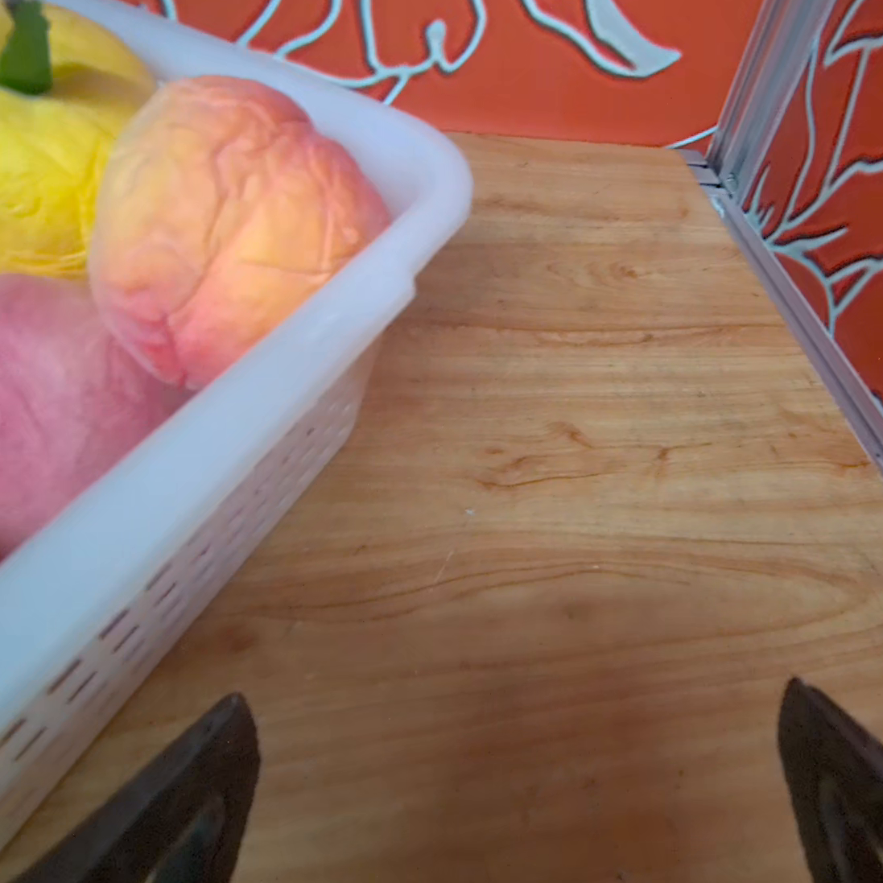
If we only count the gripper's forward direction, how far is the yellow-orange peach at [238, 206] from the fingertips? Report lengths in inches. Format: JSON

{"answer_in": 2.6}

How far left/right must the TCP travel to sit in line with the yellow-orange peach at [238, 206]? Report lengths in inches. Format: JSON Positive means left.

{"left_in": 2.5}

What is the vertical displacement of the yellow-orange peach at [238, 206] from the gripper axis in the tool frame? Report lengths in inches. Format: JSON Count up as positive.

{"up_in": 2.8}

